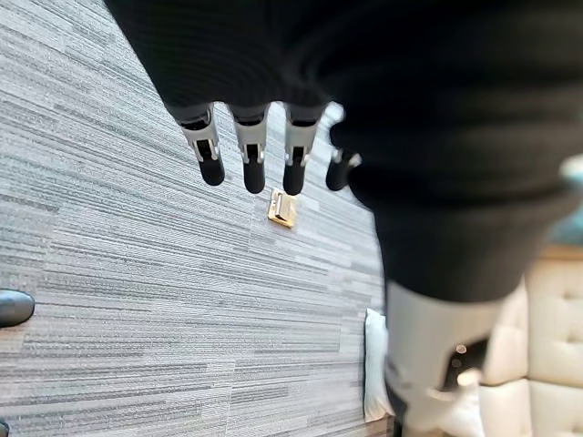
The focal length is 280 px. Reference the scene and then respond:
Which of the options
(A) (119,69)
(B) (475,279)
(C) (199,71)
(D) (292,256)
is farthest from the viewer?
(D) (292,256)

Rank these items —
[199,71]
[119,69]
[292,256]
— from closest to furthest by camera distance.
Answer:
1. [199,71]
2. [119,69]
3. [292,256]

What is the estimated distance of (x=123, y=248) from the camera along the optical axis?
0.606m

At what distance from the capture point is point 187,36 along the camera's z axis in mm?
62

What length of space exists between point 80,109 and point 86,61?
0.104 metres

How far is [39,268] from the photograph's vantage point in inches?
20.18

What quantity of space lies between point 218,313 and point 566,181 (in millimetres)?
771

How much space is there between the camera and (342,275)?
1.098 m

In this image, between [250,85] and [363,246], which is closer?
[250,85]

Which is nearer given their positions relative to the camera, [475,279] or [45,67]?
[475,279]

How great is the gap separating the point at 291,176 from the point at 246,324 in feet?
2.312

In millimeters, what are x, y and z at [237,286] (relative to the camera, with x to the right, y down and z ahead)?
(-168, 138, 788)

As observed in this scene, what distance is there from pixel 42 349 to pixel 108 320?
0.353ft

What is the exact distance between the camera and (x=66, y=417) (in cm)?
52.6

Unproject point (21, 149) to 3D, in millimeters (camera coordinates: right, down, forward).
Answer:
(-493, -155, 505)

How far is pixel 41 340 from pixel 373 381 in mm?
1057

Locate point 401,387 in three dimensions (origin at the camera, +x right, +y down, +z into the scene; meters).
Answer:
(0.026, 0.038, 0.073)

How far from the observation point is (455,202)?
0.049 meters

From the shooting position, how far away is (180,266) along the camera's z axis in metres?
0.687

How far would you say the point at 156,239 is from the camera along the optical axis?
0.651 metres

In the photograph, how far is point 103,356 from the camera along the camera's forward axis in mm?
574

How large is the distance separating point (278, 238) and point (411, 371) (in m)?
0.837

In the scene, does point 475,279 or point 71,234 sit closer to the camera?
point 475,279
